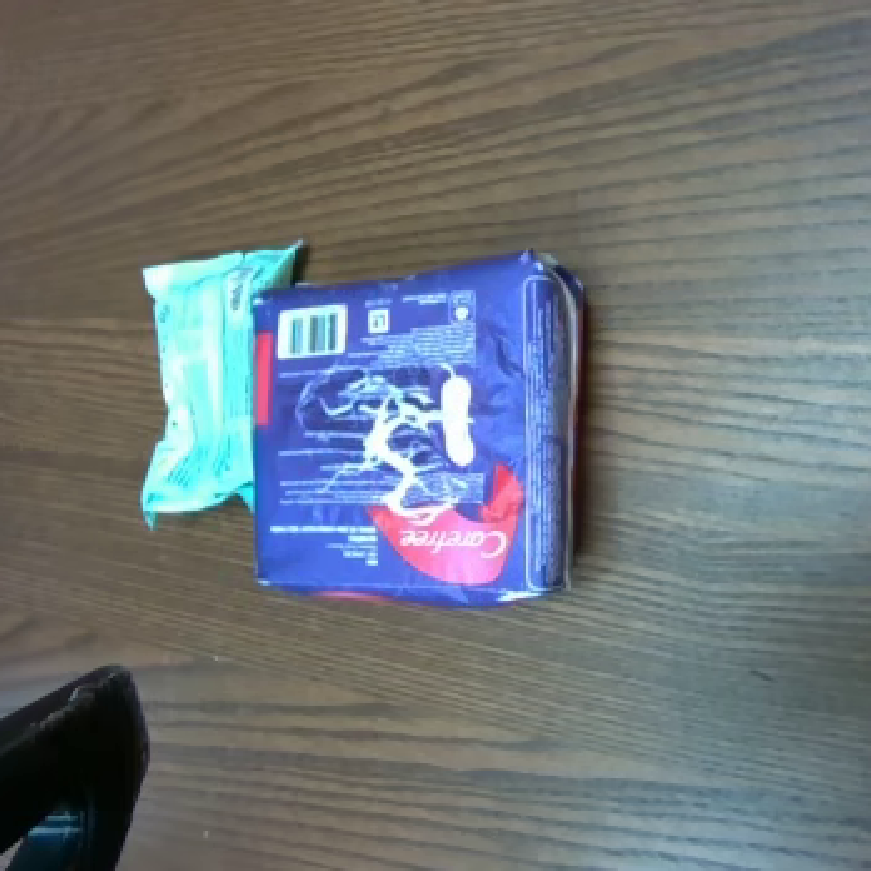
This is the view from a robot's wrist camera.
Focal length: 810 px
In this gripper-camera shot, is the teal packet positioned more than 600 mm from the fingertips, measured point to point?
no
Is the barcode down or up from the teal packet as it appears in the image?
up
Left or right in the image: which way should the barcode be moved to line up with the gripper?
right
